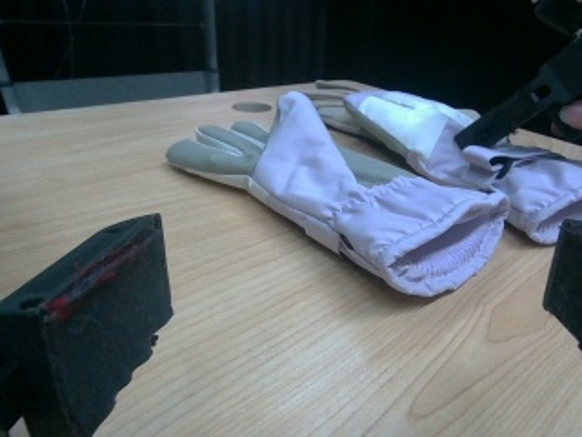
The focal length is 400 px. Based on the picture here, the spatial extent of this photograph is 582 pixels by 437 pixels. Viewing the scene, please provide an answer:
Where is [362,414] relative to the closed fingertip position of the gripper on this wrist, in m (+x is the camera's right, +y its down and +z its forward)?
(0.008, 0.064, 0.030)

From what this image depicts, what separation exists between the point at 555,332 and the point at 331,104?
36.9 cm

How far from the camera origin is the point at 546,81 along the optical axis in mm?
243

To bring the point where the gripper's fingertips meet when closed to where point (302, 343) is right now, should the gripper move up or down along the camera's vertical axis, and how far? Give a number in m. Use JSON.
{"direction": "down", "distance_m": 0.047}

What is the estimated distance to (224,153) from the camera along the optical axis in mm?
302

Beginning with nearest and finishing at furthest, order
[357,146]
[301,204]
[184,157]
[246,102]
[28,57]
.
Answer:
[301,204], [184,157], [357,146], [246,102], [28,57]

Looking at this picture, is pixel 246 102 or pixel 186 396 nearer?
pixel 186 396

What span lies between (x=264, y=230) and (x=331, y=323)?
8.7cm

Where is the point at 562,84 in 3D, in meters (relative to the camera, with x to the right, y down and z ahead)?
(0.174, -0.086, 0.239)

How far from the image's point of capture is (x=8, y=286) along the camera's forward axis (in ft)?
0.650

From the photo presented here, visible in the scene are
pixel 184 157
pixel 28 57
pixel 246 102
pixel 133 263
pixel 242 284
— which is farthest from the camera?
pixel 28 57

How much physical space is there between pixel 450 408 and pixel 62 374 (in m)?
0.136

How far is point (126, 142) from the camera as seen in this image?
377 mm

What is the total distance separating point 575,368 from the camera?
160 mm

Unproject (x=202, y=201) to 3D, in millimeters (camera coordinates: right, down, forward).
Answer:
(-61, -12, 282)

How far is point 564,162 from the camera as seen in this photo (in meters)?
0.262

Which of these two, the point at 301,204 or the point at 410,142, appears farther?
the point at 410,142

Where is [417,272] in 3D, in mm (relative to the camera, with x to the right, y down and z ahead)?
(62, 26, 189)

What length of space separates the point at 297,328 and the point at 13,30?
3.867 ft

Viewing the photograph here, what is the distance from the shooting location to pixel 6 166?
1.050ft

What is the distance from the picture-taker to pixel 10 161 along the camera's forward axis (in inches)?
12.97

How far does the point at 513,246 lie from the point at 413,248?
0.106 meters

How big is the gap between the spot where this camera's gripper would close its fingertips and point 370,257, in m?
0.077

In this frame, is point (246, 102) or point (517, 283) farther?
point (246, 102)

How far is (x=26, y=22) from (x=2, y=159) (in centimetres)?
89.4

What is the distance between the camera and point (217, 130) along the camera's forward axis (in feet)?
1.134

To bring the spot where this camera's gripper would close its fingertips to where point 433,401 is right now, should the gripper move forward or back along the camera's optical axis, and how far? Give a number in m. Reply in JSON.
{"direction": "forward", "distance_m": 0.035}
